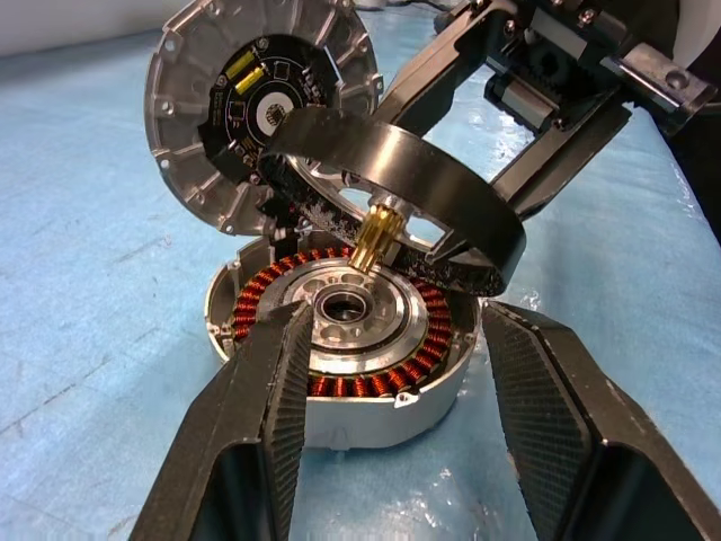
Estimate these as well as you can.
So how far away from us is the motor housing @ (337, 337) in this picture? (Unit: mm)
145

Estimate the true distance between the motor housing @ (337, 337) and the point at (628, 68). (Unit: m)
0.113

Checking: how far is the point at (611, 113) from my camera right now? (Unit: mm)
125

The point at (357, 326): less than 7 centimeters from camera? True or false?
False.

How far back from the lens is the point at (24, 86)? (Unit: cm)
40.2

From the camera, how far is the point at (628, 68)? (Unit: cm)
11.6

